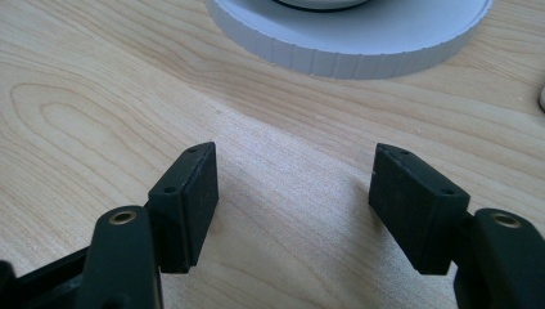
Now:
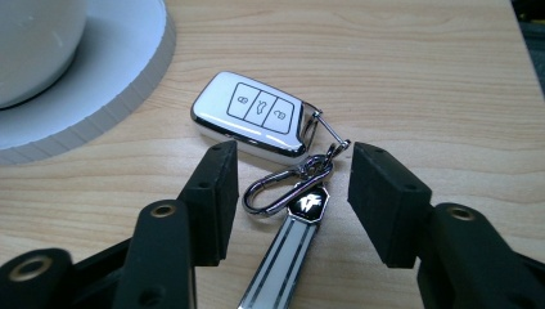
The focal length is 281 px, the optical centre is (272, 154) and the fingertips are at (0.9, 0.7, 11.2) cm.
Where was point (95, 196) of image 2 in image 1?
[416, 141]
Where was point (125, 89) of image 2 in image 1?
[450, 40]
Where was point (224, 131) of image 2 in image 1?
out of view
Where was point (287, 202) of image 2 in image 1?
out of view
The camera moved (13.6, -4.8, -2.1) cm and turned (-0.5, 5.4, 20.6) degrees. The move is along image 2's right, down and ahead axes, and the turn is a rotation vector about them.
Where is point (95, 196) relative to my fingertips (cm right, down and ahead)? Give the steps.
Same point in image 1: (416, 141)
Lens distortion: small
Without the rotation = (416, 141) rotated by (0.5, -5.4, -20.6) degrees = (371, 96)
Shift in x = 371 - 95 = 276 px
Pixels from centre = 371 - 272 = 99 px
Depth = (focal length * move right - pixels from centre * move ahead) / shift = (281 * 13.6 - 99 * (-2.1)) / 276 = (3821.6 - (-207.9)) / 276 = 4029.5 / 276 = 14.6 cm
Right of the camera = (x - centre x) * depth / focal length = (95 - 272) * 14.6 / 281 = -9.2 cm
Down from the camera = (y - centre y) * depth / focal length = (196 - 154) * 14.6 / 281 = 2.2 cm
Offset = (right, down, depth) - fingertips = (-9.2, 2.2, 14.6) - (0.9, 0.7, 11.2) = (-10.1, 1.5, 3.4) cm
Between the fingers? no
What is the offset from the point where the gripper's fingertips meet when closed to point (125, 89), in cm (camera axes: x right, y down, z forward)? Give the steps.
Same point in image 1: (450, 40)
Lens distortion: small
Without the rotation = (450, 40) rotated by (0.5, -5.4, -20.6) degrees = (367, -6)
Shift in x = 367 - 125 = 242 px
Pixels from centre = 367 - 272 = 95 px
Depth = (focal length * move right - pixels from centre * move ahead) / shift = (281 * 13.6 - 95 * (-2.1)) / 242 = (3821.6 - (-199.5)) / 242 = 4021.1 / 242 = 16.6 cm
Right of the camera = (x - centre x) * depth / focal length = (125 - 272) * 16.6 / 281 = -8.7 cm
Down from the camera = (y - centre y) * depth / focal length = (89 - 154) * 16.6 / 281 = -3.8 cm
Offset = (right, down, depth) - fingertips = (-8.7, -3.8, 16.6) - (0.9, 0.7, 11.2) = (-9.6, -4.5, 5.4) cm
Between the fingers? no
